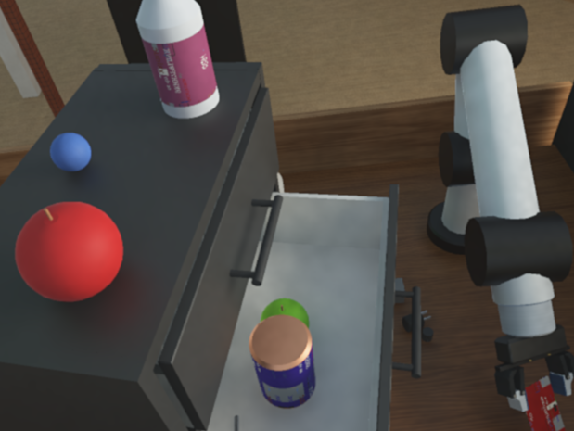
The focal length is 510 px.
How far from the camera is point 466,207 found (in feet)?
3.131

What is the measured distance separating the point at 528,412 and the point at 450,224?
1.289 ft

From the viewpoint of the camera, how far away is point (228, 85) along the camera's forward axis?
62.0 centimetres

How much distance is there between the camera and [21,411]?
45.0 cm

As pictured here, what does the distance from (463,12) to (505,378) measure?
0.555 m

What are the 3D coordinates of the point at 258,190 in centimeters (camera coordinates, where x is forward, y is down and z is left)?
(62.2, -3.1, 3.5)

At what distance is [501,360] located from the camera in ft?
2.302

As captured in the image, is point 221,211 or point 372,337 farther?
point 372,337

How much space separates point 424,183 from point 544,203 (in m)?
0.245

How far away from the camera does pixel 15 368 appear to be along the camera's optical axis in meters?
0.376

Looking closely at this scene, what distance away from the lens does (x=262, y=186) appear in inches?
25.40

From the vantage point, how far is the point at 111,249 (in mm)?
384

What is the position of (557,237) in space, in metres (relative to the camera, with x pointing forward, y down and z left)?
(0.673, 0.029, -0.349)

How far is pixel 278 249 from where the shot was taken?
833 mm

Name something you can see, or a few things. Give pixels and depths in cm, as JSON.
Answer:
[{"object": "bottle", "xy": [176, 44], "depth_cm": 51.8}, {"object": "ball", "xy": [70, 152], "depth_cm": 50.3}, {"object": "can", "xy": [284, 361], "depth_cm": 56.9}, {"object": "card", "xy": [543, 412], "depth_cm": 71.4}]

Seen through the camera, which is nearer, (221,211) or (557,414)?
(221,211)

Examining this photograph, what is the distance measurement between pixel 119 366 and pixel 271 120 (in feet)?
1.317

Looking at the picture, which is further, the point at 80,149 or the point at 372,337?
the point at 372,337
